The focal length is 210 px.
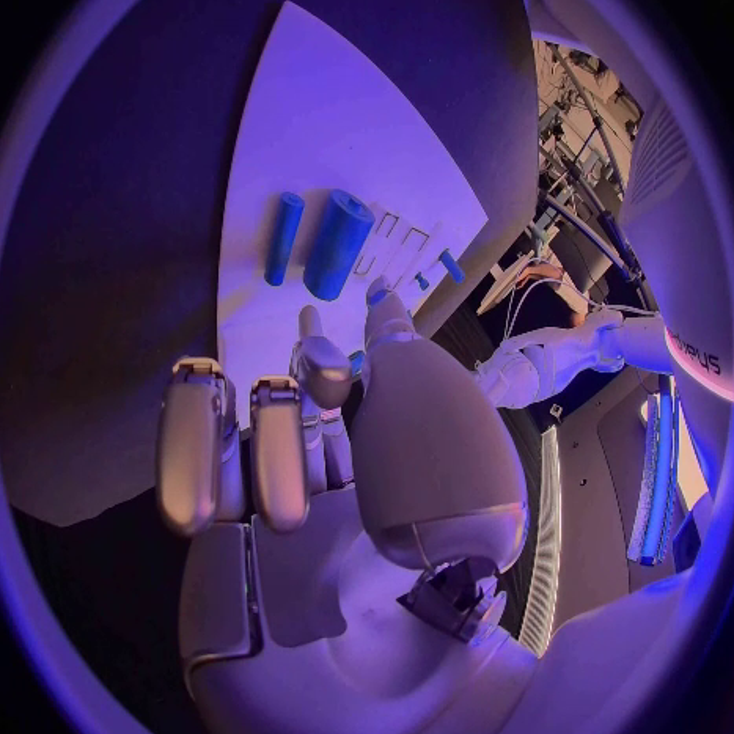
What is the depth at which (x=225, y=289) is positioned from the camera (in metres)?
0.122

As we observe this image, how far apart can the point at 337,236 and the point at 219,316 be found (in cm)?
10.0

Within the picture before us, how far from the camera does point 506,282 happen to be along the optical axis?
1429 mm

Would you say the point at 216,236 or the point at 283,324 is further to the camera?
the point at 283,324

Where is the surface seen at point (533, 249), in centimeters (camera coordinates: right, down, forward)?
(116.4, -64.9, 111.5)

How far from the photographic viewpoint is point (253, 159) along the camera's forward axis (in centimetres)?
7.7

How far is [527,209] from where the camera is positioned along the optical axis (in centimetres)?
41.5

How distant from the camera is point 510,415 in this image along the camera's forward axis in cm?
192.7

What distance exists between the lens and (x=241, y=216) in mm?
94

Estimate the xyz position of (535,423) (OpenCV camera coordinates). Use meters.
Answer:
(2.311, 0.625, 2.335)

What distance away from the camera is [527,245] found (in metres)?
1.208

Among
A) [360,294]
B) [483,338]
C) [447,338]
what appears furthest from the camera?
[483,338]

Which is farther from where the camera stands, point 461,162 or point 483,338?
point 483,338

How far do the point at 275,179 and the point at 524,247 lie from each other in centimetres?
181.8

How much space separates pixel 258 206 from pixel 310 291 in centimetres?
6.3

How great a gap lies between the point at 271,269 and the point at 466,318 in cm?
233.8

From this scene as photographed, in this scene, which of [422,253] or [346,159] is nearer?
[346,159]

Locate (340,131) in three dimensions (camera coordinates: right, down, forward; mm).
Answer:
(-14, -109, 92)

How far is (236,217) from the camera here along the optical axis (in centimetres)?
9.3

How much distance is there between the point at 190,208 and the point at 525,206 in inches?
25.47

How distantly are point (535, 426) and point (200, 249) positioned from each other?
10.891 feet

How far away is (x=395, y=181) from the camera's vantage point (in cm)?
14.5

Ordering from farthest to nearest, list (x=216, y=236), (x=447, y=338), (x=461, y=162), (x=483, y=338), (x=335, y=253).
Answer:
(x=483, y=338) > (x=447, y=338) > (x=461, y=162) > (x=335, y=253) > (x=216, y=236)
